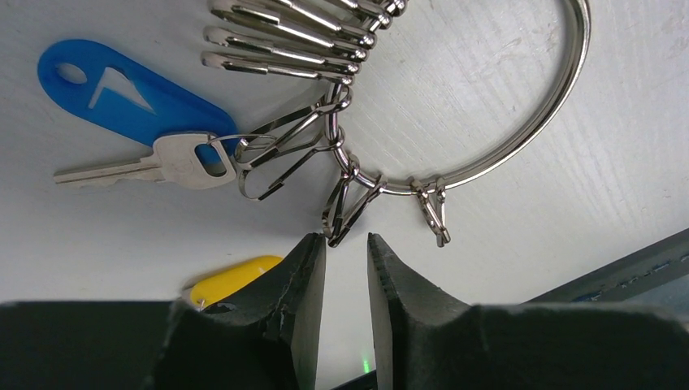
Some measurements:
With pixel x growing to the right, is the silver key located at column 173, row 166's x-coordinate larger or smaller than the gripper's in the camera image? Smaller.
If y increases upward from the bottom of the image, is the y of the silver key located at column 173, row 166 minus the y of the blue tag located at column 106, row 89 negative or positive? Negative.
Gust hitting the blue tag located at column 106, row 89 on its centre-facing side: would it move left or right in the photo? Left.
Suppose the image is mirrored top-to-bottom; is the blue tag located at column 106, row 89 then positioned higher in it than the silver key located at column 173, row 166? No.
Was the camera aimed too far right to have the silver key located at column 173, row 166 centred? Yes.
